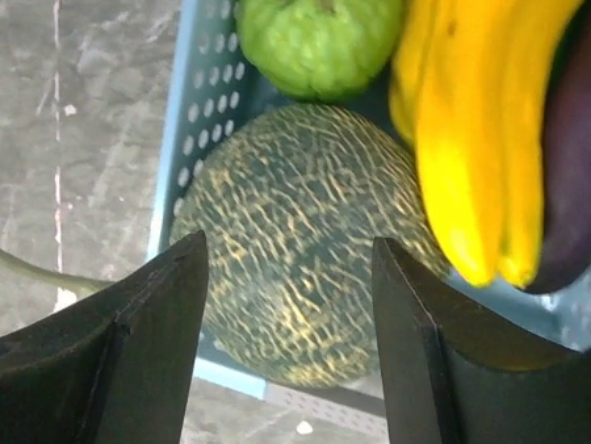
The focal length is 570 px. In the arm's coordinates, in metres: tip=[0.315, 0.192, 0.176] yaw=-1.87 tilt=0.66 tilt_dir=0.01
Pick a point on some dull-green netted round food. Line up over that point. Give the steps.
Dull-green netted round food: at (304, 189)
Where the gripper would land: (332, 192)
Offset right in the picture ≈ -0.010 m
Offset up in the picture ≈ 0.000 m
Picture right, in the arm's axes = (cos(yaw), sin(yaw)) = (cos(-1.87), sin(-1.87)) = (-0.295, -0.956)
Picture up, in the arm's axes = (-sin(yaw), cos(yaw)) = (0.956, -0.295)
Move = offset right × picture right + offset up × picture up = -0.010 × (-0.295, -0.956) + 0.000 × (0.956, -0.295) = (0.003, 0.010) m
New position = tip + move = (0.315, 0.192) + (0.003, 0.010) = (0.318, 0.202) m
Distance to move = √(0.003² + 0.010²) = 0.010 m
Lined up to begin with (within 0.02 m)? 0.010 < 0.02, so yes
